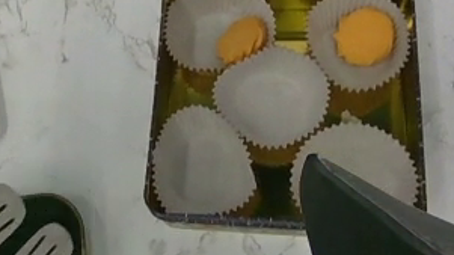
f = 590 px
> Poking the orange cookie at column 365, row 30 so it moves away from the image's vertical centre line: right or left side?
Left.
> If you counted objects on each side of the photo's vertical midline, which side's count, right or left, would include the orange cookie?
Right.
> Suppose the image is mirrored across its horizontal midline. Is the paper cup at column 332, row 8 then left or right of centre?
Right.
